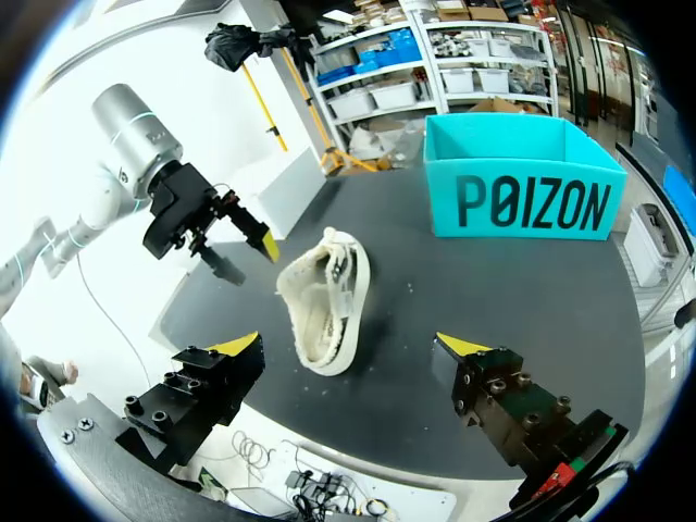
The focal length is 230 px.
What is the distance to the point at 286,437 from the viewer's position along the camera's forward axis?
29.7cm

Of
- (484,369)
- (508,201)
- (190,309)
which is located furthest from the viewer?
(190,309)

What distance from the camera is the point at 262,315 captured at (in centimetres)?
42.5

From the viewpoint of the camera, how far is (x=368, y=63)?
1.548 meters

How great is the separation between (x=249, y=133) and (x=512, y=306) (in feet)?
6.904

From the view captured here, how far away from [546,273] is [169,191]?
21.06 inches

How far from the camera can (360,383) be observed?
278mm

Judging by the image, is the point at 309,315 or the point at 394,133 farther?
the point at 394,133

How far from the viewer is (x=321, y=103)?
2.021 metres

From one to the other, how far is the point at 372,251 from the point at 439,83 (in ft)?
6.476

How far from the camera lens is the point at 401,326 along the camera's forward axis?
1.040 ft

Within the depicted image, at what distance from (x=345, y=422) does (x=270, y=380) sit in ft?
0.480

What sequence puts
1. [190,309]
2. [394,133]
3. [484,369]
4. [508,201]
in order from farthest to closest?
1. [394,133]
2. [190,309]
3. [508,201]
4. [484,369]

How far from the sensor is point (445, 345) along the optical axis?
9.3 cm

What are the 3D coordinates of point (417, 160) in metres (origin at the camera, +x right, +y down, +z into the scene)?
(0.517, -0.753, 1.614)

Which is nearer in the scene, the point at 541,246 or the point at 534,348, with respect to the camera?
the point at 534,348

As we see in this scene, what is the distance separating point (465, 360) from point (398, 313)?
267 mm

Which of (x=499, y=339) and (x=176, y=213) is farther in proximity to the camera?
(x=499, y=339)

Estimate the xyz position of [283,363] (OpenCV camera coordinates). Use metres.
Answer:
(-0.108, 0.172, 0.336)

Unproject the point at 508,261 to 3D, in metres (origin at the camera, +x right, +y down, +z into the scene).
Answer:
(0.263, 0.006, 0.317)

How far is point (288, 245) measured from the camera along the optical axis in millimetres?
562

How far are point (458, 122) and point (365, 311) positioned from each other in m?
0.496

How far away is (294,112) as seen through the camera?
6.323 feet
